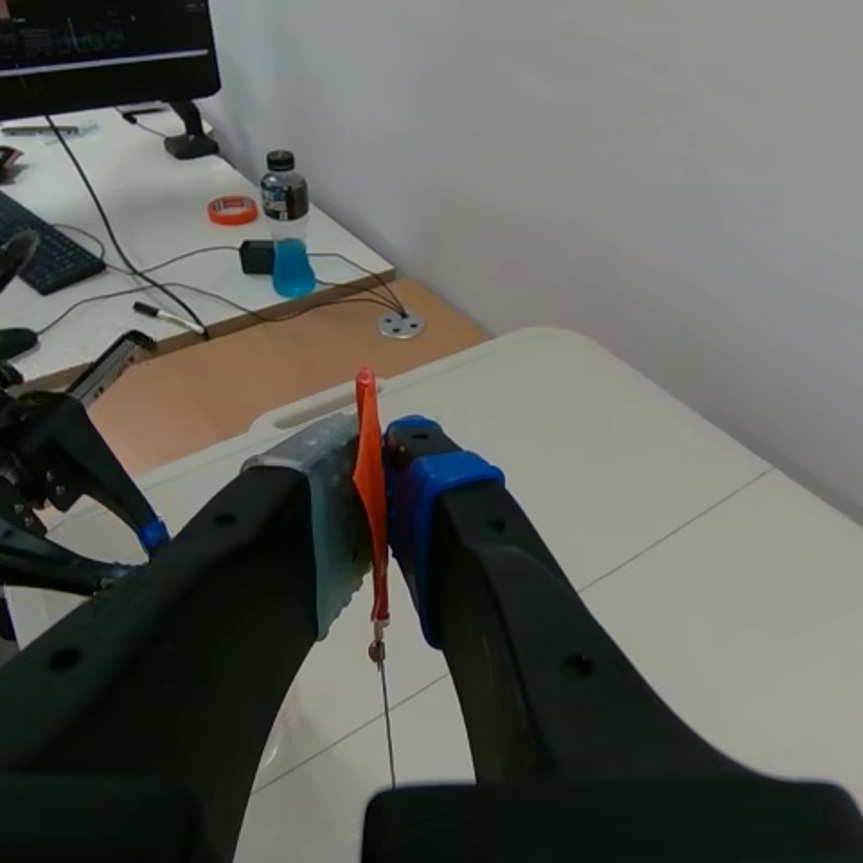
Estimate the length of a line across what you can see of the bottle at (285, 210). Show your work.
Actual size ~ 22.4 cm
Opposite edges: (281, 151), (293, 298)
Size in the image = sqrt((293 - 281)**2 + (298 - 151)**2) = 147 px
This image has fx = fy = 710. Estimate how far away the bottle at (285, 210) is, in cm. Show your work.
Depth = focal length * actual size / size in the image = 710 * 22.4 / 147 = 108.2 cm
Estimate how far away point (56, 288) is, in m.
1.105
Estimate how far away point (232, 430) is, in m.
0.900
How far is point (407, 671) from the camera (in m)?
0.439
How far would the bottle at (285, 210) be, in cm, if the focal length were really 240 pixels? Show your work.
Depth = focal length * actual size / size in the image = 240 * 22.4 / 147 = 36.6 cm
